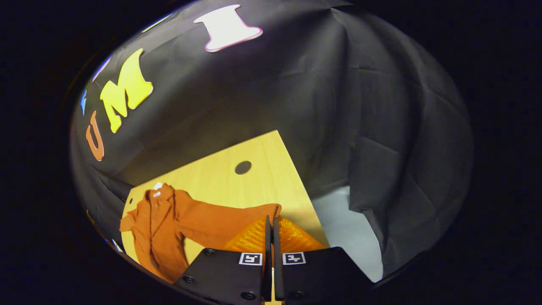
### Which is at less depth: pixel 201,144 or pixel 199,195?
Pixel 199,195

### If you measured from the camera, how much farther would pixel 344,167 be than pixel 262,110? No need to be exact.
25 cm

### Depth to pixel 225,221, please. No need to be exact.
26 cm

